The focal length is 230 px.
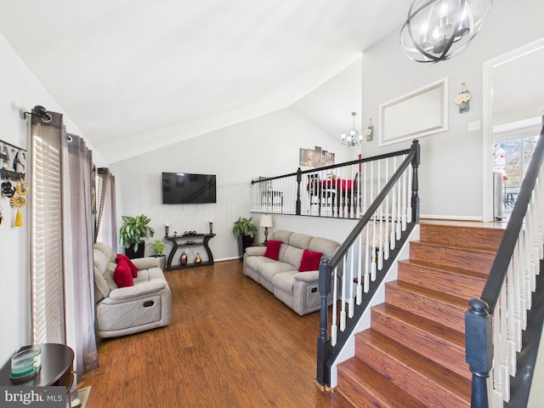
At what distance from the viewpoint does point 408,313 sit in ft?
6.67

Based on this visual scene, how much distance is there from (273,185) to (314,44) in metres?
3.45

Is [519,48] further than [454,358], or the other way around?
[519,48]

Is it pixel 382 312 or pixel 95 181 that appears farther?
pixel 95 181

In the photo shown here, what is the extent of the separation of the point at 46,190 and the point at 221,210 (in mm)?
4663

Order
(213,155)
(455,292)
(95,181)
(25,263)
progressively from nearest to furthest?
1. (25,263)
2. (455,292)
3. (95,181)
4. (213,155)

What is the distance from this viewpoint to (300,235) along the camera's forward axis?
4.50m

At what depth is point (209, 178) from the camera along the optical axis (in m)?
6.00

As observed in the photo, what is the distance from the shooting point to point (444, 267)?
2.15 m

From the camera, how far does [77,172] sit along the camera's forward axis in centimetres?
210

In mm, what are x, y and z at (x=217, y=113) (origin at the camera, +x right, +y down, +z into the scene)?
(-1037, -1712, 4375)

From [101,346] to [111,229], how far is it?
2357mm

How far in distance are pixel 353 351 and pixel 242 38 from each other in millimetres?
3047

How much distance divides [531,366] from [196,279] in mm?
4677

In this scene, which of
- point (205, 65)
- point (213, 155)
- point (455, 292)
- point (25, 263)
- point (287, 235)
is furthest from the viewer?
point (213, 155)

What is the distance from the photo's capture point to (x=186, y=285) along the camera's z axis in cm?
445

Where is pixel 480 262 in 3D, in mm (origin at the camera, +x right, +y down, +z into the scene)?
(1796, 501, 1991)

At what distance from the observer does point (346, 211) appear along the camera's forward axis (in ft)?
12.2

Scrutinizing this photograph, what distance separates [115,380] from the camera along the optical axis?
2051 millimetres

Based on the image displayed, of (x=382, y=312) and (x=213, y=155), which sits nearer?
(x=382, y=312)

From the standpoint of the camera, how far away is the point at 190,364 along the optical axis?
88.6 inches

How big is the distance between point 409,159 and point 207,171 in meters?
4.84

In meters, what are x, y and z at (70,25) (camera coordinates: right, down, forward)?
(-1.12, -0.99, 1.29)
